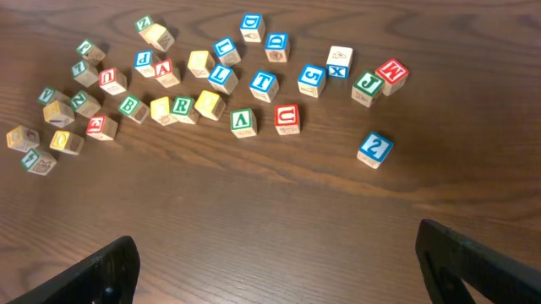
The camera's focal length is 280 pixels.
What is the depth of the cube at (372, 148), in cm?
32.3
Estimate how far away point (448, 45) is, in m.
0.379
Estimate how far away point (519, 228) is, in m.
0.295
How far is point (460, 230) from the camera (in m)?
0.306
